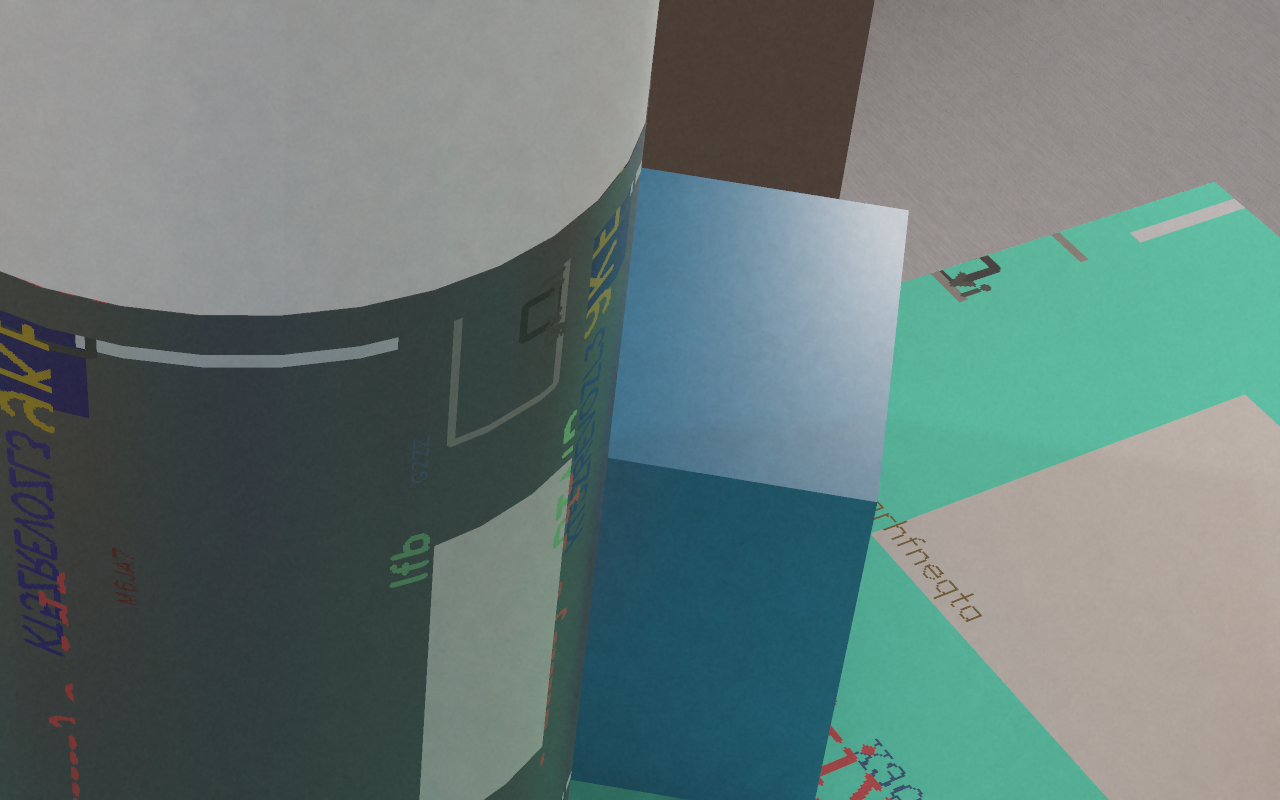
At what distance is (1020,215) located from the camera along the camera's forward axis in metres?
2.00

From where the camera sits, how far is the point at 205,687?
0.813 ft

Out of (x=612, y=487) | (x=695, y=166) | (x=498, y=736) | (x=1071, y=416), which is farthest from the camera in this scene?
(x=695, y=166)

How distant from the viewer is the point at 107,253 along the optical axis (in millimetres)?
215

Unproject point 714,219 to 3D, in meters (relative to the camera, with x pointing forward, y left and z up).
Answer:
(0.379, -0.011, 0.026)

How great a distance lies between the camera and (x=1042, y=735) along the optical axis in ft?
1.30

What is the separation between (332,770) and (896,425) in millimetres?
202

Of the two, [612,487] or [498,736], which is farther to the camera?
[612,487]

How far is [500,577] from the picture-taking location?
25.5 cm

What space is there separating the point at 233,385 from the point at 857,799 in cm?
18.2

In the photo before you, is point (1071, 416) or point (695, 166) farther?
point (695, 166)

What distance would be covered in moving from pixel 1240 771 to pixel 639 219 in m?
0.12

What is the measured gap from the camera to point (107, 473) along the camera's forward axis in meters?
0.23

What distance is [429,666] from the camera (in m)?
0.26

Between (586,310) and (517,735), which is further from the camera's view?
(517,735)

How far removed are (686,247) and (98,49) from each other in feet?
0.58

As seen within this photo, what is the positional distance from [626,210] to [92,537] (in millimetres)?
57

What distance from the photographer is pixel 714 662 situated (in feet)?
1.18

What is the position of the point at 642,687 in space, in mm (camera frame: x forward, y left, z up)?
(366, 0, -40)

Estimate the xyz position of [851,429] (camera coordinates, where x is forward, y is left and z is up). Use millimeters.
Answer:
(347, -28, -4)

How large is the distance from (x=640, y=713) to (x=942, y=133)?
1.74 meters

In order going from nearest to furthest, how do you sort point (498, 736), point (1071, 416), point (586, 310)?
point (586, 310), point (498, 736), point (1071, 416)

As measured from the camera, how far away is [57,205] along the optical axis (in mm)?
213
